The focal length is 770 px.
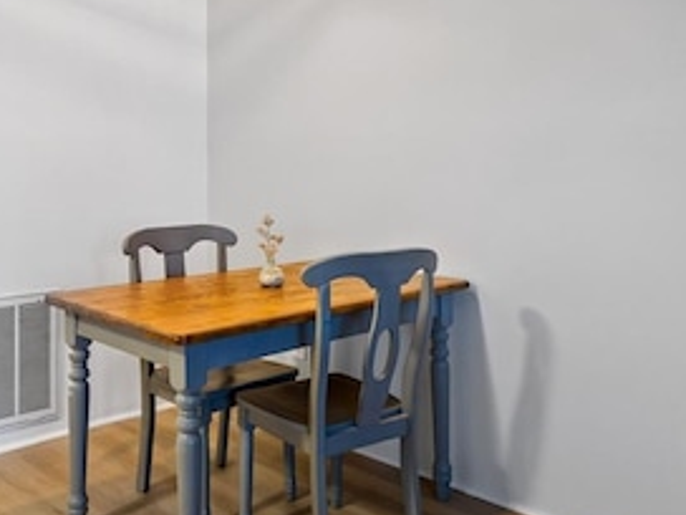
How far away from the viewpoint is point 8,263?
3.06 meters

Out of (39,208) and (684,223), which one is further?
(39,208)

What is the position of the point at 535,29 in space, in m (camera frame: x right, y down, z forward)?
(0.62, -0.75, 2.49)

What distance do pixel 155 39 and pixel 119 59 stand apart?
22cm

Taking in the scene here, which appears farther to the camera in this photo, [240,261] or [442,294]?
[240,261]

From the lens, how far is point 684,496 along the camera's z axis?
7.79ft

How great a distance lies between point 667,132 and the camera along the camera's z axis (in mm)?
2272

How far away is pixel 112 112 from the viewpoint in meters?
3.33

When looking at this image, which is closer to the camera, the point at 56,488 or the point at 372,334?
the point at 372,334

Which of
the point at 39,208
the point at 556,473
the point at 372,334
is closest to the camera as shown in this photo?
the point at 372,334

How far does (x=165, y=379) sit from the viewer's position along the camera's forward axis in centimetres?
257

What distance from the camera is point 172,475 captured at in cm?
293

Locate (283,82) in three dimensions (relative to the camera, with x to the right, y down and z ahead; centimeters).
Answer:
(-27, -78, 332)

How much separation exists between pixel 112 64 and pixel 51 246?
0.85 metres

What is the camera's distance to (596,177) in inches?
95.4

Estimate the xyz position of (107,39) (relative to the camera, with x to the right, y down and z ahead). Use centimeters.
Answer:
(-106, -97, 326)

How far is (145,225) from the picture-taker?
3.51m

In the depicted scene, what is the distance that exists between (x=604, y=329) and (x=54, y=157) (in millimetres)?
2215

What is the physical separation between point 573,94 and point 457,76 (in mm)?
432

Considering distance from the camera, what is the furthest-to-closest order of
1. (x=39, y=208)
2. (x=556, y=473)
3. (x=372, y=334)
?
(x=39, y=208) > (x=556, y=473) > (x=372, y=334)

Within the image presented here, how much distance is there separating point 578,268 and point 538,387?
421 millimetres

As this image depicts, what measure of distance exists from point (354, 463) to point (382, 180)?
1.11 metres

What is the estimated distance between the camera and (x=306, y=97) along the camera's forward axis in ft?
10.6
